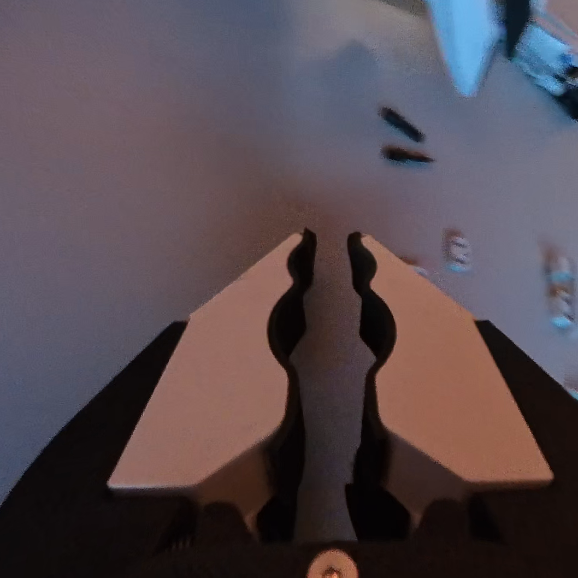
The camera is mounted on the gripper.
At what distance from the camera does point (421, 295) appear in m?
0.100 m.

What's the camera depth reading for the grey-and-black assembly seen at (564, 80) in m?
0.237 m.

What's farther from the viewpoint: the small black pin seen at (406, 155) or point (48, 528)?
The small black pin seen at (406, 155).

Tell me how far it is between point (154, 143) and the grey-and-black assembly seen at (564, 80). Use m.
0.234 m.

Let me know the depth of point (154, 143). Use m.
0.162 m.

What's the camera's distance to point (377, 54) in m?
0.211 m.

